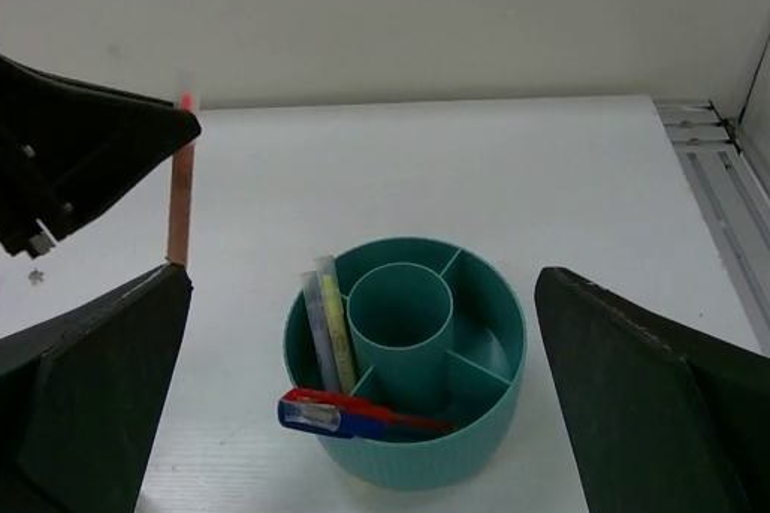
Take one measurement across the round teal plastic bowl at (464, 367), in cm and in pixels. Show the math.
Actual size ≈ 15.7 cm
Edges: (413, 489), (437, 240)
Apparent size = √((437 - 413)² + (489 - 240)²) = 250 px
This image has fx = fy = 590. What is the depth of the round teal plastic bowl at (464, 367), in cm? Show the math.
Depth = focal length · actual size / apparent size = 590 · 15.7 / 250 = 37.1 cm
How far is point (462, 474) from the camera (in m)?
0.360
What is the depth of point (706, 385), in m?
0.076
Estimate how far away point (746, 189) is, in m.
0.558
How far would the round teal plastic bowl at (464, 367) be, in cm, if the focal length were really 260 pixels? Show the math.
Depth = focal length · actual size / apparent size = 260 · 15.7 / 250 = 16.3 cm
